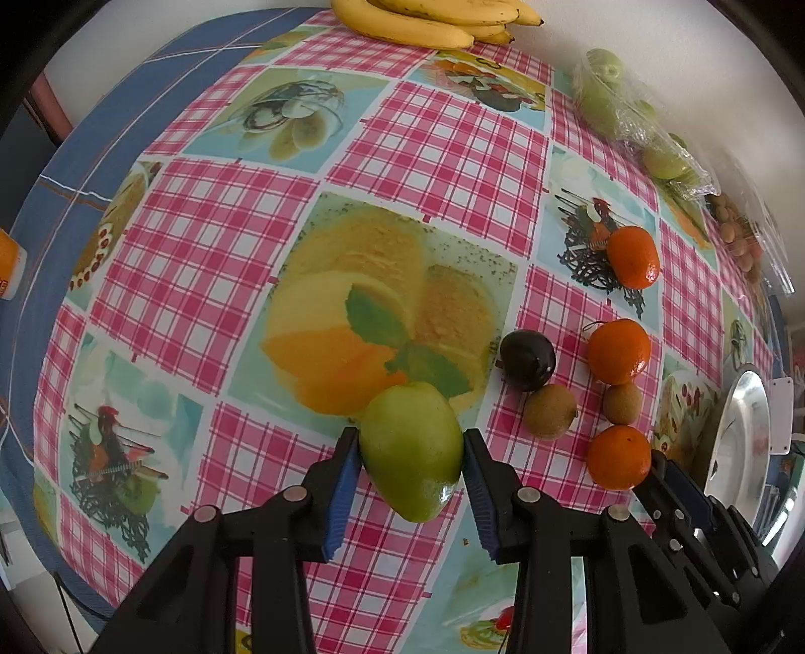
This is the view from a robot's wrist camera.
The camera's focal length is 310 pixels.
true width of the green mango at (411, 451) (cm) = 4
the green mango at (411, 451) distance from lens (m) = 0.10
